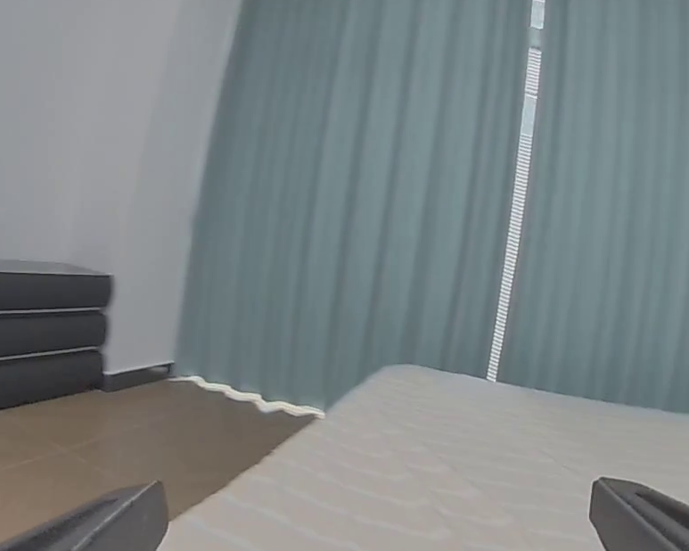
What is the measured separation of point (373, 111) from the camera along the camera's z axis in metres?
2.130

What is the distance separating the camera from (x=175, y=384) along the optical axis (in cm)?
238.0

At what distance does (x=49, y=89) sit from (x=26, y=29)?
0.292m

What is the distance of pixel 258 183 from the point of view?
2.325 m

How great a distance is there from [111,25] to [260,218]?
4.208ft

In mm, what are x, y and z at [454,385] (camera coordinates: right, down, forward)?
(364, 371, 1503)

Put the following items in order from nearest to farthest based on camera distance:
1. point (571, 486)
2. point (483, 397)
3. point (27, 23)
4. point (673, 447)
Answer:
1. point (571, 486)
2. point (673, 447)
3. point (483, 397)
4. point (27, 23)

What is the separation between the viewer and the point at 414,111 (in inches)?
81.22

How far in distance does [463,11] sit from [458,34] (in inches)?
5.11

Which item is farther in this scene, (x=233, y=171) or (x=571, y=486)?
(x=233, y=171)

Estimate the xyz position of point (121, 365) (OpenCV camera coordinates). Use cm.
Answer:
(-107.9, 43.3, 211.2)

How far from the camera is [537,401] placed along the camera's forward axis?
141.7cm

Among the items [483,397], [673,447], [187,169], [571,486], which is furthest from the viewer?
[187,169]

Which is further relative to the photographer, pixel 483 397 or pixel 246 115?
pixel 246 115

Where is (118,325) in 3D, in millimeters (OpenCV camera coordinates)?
(-1067, 238, 2066)

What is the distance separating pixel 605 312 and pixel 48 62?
8.843 ft

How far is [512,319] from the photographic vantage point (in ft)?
6.221

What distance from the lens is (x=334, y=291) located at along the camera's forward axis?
2182 millimetres

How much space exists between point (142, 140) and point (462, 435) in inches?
72.94

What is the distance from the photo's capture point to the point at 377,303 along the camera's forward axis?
2109 mm

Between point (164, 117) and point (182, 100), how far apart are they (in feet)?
0.498

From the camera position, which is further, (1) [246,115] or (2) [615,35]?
(1) [246,115]

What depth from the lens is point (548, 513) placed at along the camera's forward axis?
0.653 metres
